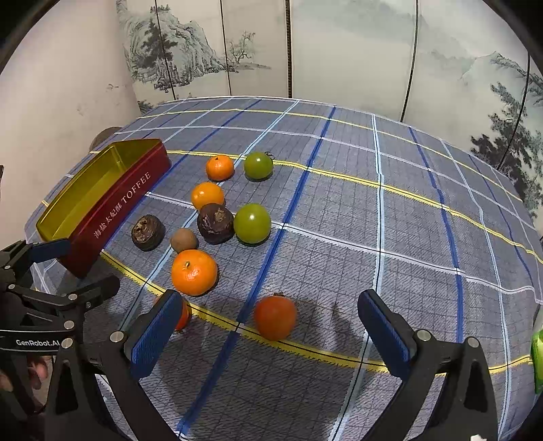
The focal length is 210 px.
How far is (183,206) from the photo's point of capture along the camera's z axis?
244mm

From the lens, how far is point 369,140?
337 mm

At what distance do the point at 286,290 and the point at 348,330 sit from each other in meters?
0.063

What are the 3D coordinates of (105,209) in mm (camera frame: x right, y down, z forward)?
(-205, -26, 201)

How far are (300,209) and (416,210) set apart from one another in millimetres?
156

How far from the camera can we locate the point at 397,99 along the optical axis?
1.949 ft

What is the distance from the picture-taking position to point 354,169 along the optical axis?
0.904 ft

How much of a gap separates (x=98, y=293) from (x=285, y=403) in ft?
0.502

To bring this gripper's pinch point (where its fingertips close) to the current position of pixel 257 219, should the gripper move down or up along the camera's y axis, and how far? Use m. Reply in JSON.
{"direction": "up", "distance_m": 0.045}

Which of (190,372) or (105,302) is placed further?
(105,302)

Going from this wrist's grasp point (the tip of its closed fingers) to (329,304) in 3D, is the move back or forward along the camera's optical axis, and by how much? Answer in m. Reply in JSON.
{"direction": "forward", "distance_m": 0.031}

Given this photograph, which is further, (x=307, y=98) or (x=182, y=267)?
(x=307, y=98)

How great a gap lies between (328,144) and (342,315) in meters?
0.277

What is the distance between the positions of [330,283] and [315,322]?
0.124ft

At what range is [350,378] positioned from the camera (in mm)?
120

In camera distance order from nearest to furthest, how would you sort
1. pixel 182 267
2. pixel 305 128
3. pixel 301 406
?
pixel 301 406, pixel 182 267, pixel 305 128

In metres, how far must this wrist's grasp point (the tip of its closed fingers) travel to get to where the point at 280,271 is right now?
0.053

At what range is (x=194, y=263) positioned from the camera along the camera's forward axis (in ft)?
0.514

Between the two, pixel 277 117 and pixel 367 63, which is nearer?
pixel 277 117

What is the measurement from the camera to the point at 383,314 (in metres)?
0.075

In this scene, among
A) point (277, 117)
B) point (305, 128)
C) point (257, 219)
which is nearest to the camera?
point (257, 219)

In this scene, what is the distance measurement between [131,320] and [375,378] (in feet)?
0.716

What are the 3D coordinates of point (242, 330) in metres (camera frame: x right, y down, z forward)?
(-0.022, 0.079, 0.150)

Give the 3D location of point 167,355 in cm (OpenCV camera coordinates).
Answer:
(-8.4, 10.3, 13.4)

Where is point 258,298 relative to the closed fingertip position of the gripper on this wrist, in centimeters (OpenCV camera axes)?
(-1.0, 2.0, 3.7)

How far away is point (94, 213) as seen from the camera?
18.6 cm

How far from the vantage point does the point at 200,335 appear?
5.80 inches
